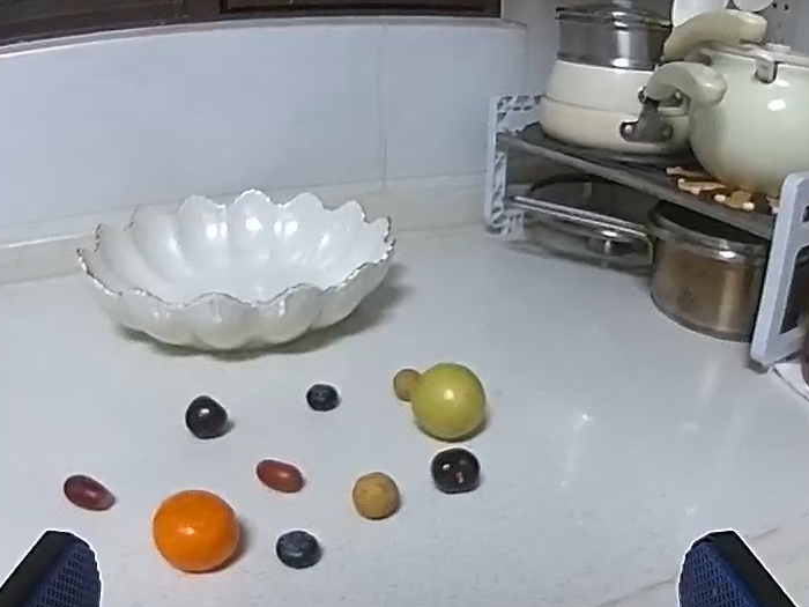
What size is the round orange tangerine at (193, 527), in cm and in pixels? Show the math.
Actual size ≈ 4.6 cm
Opposite edges: (171, 494), (221, 569)
Size in pixels = sqrt((221 - 171)^2 + (569 - 494)^2) = 90 px
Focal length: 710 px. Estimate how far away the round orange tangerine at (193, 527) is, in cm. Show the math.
Distance from the camera = focal length * actual size / size in pixels = 710 * 4.6 / 90 = 36.3 cm
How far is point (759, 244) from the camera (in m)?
0.550
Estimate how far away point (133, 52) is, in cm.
67.1
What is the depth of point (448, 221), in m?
0.875
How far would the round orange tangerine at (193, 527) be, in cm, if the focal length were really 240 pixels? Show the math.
Distance from the camera = focal length * actual size / size in pixels = 240 * 4.6 / 90 = 12.3 cm
